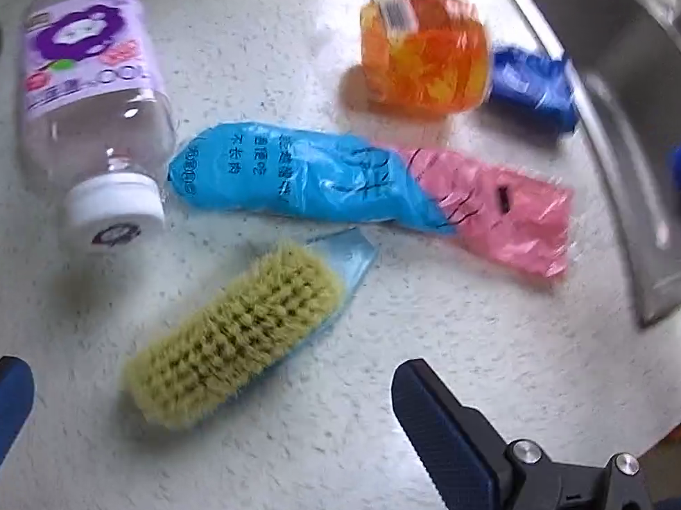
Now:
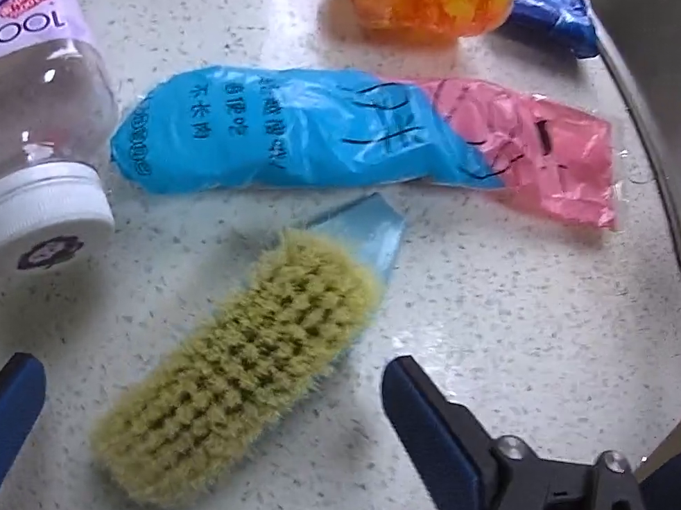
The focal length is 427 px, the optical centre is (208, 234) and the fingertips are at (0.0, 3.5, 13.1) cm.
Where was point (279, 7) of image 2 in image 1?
[306, 77]
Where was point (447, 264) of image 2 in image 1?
[407, 288]
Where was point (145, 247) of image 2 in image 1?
[182, 244]
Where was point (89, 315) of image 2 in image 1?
[133, 288]
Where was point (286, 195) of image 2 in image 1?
[288, 221]
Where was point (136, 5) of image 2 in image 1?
[197, 60]
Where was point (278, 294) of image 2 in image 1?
[271, 283]
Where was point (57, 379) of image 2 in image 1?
[101, 333]
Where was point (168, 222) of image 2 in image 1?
[202, 229]
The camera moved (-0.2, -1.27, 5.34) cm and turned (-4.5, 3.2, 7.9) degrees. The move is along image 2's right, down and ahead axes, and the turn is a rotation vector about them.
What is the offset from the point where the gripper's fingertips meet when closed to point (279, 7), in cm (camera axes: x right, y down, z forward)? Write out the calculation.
Same point in image 1: (306, 77)
Lens distortion: too large to triangulate
Depth ≈ 16.9 cm
Right of the camera ≈ 3.2 cm
Down from the camera ≈ -10.2 cm
Offset = (right, down, depth) - fingertips = (3.2, -10.2, 16.9) - (0.0, 3.5, 13.1) = (3.2, -13.7, 3.8) cm
Between the fingers? no
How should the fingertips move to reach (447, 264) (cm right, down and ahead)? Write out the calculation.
Same point in image 1: (407, 288)
Lens distortion: too large to triangulate
Depth ≈ 13.7 cm
Right of the camera ≈ 8.7 cm
Down from the camera ≈ 1.1 cm
Offset = (right, down, depth) - fingertips = (8.7, 1.1, 13.7) - (0.0, 3.5, 13.1) = (8.7, -2.4, 0.6) cm
Between the fingers? no
